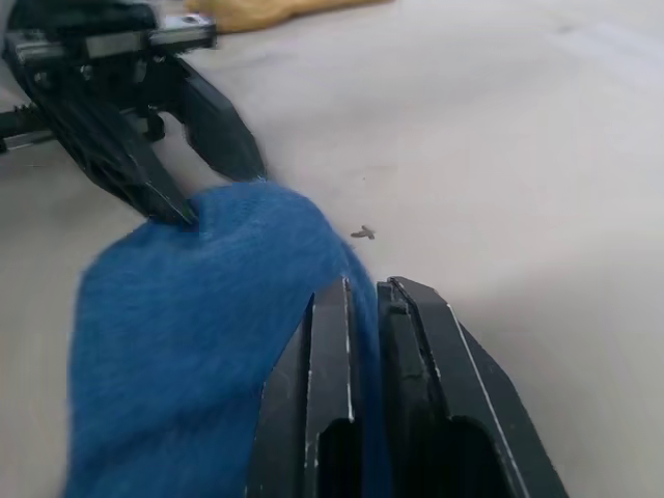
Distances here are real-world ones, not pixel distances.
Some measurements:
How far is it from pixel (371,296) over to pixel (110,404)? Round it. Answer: 3 inches
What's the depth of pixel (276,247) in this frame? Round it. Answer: 5 inches
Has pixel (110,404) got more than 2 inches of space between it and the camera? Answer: Yes
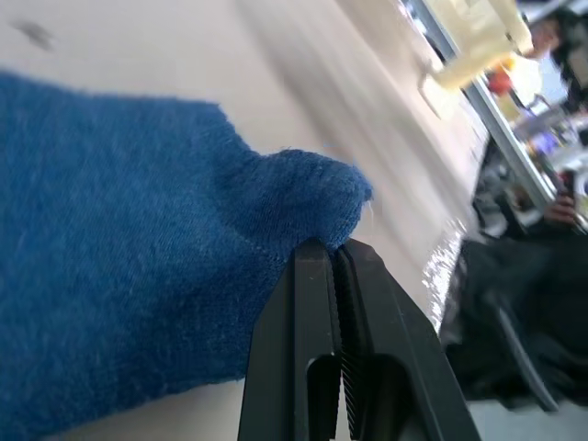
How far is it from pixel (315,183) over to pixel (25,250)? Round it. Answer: 3 inches
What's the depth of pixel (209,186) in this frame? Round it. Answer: 5 inches
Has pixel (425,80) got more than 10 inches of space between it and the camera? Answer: Yes
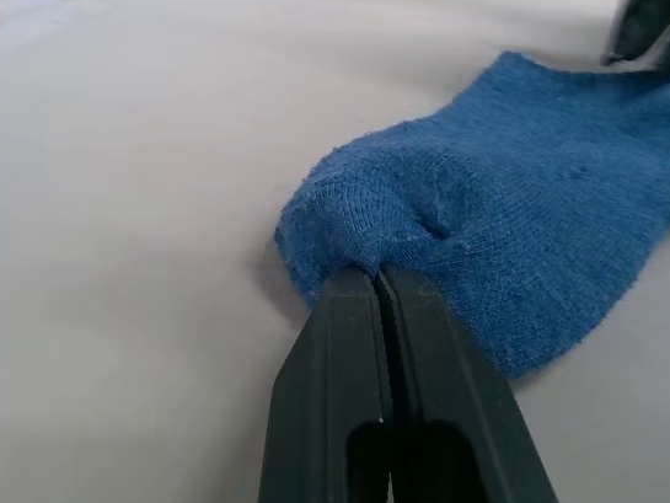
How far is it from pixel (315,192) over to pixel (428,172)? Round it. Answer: 1 inch
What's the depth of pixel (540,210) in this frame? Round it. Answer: 4 inches
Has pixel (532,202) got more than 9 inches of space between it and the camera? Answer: No
